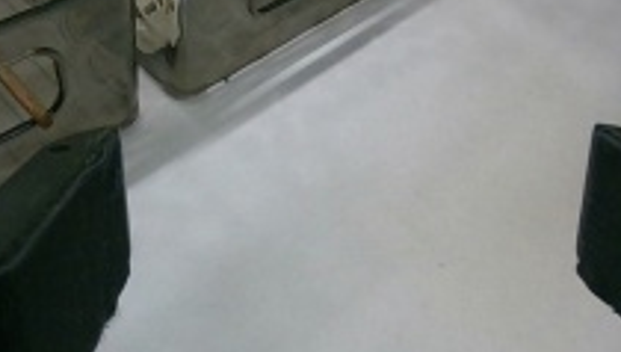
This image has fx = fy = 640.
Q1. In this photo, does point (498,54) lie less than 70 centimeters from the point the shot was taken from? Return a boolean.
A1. true

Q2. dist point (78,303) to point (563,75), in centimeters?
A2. 29.2

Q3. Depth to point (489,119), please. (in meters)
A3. 0.291

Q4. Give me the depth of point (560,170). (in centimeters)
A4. 28.1

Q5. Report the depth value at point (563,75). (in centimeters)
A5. 31.8

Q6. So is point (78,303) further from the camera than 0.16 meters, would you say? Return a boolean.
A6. false

